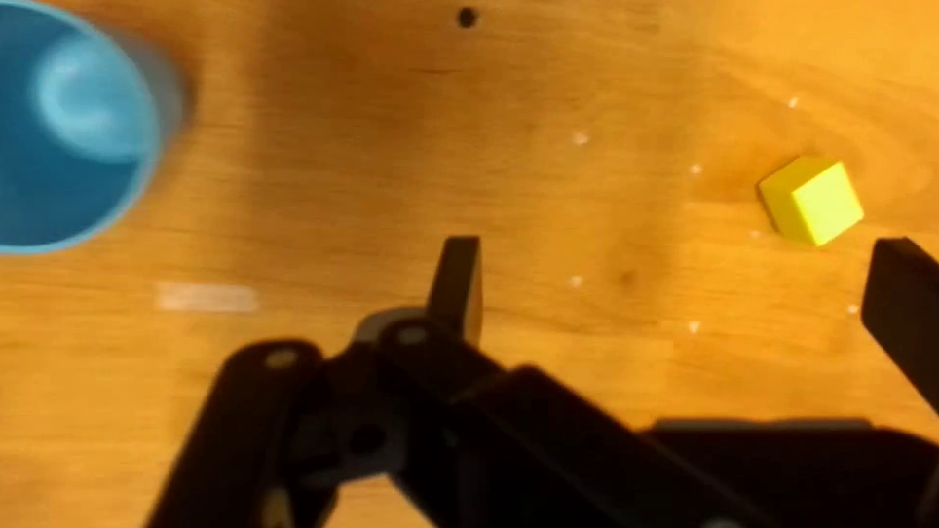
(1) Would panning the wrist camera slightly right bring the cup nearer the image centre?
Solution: no
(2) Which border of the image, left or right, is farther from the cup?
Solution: right
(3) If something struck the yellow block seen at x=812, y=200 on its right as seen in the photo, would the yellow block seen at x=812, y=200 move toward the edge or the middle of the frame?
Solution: the middle
